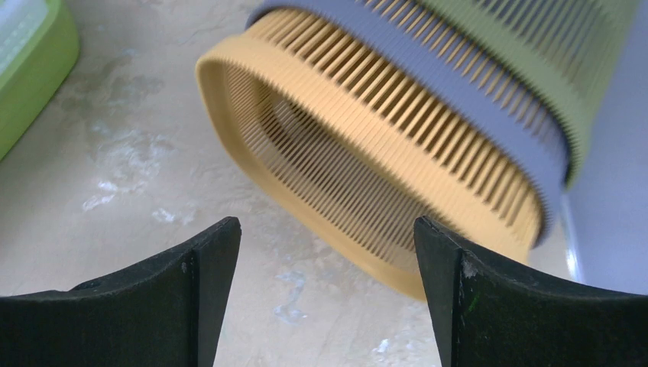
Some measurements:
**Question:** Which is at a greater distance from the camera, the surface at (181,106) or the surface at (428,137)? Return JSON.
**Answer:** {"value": "surface at (181,106)"}

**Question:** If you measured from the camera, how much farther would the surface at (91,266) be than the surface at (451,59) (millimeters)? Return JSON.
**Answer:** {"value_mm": 179}

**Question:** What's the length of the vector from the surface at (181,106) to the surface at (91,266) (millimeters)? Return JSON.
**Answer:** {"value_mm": 203}

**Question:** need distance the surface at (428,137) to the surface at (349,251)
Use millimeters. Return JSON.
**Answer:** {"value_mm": 237}

